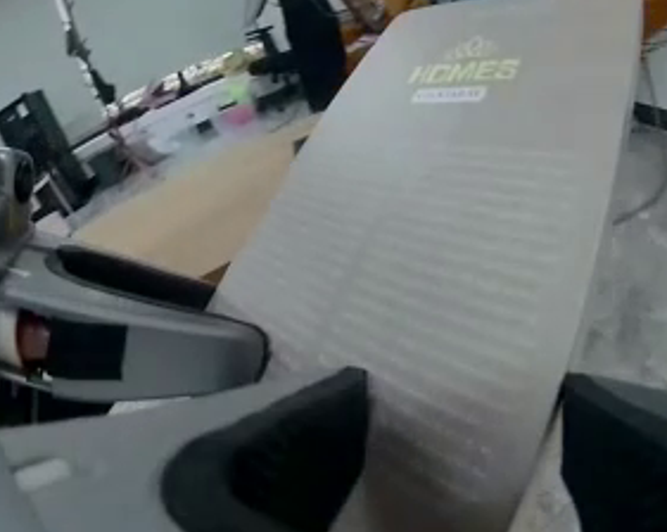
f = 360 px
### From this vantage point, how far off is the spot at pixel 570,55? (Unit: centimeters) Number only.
9.3

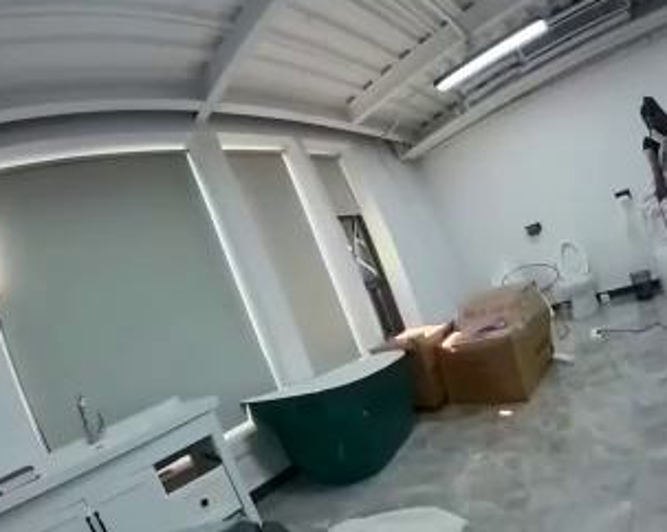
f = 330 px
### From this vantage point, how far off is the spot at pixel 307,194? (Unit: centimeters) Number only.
308.9

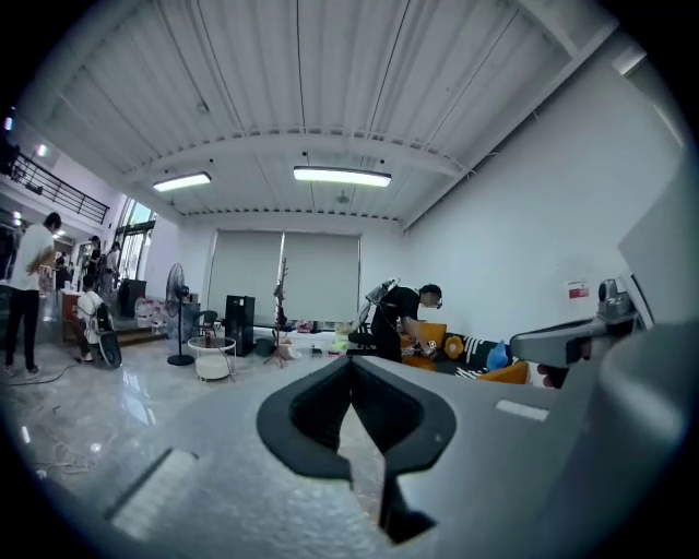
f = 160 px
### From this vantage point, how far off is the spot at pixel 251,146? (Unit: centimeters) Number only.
154.6

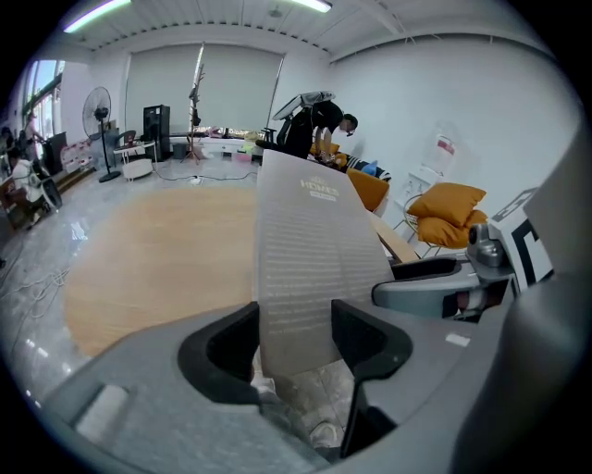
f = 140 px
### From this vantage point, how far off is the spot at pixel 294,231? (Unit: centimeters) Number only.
11.8

